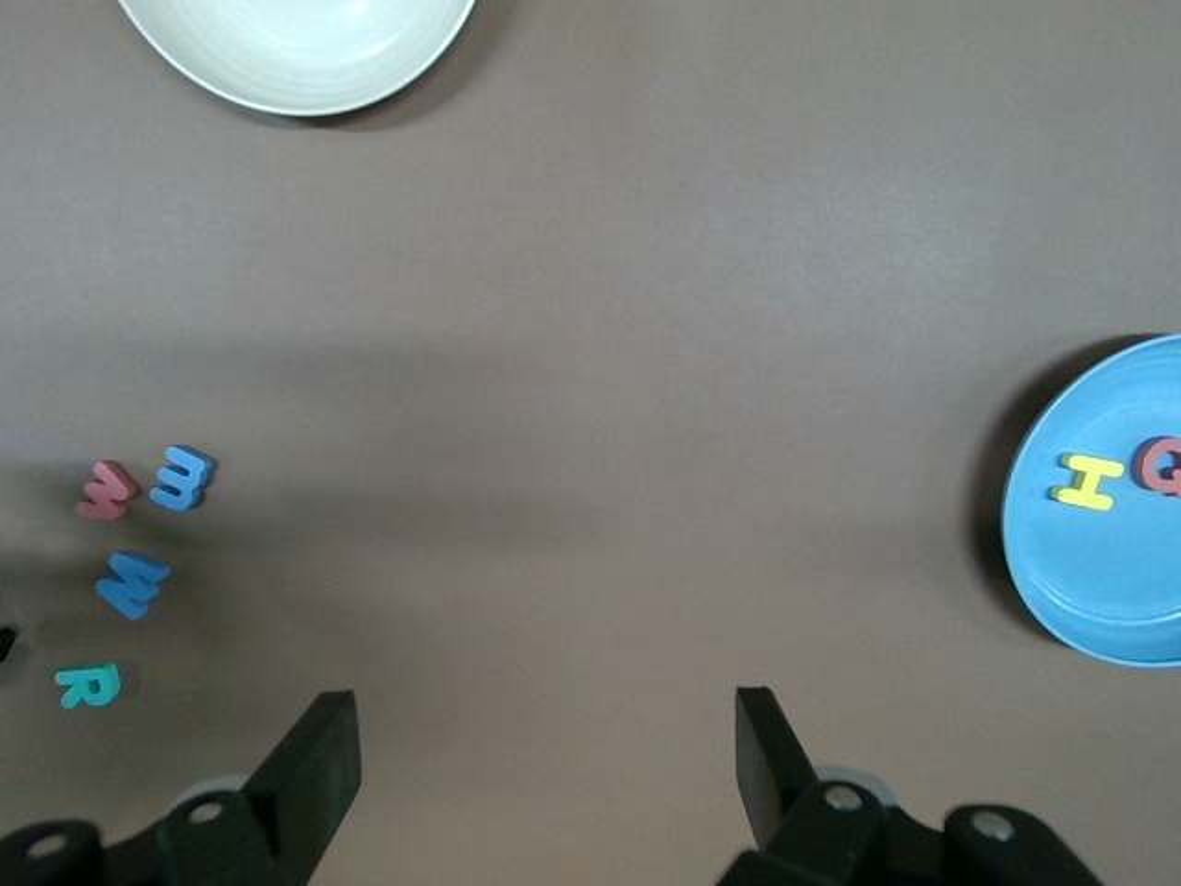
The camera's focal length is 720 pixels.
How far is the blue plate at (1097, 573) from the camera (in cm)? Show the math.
Actual size ≈ 16.9 cm
Opposite edges: (1091, 370), (1091, 654)
Size in the image = 654 − 370 = 284 px
Distance = focal length × actual size ÷ size in the image = 720 × 16.9 ÷ 284 = 42.8 cm
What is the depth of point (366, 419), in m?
0.418
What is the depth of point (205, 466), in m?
0.416
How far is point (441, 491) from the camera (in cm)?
42.6
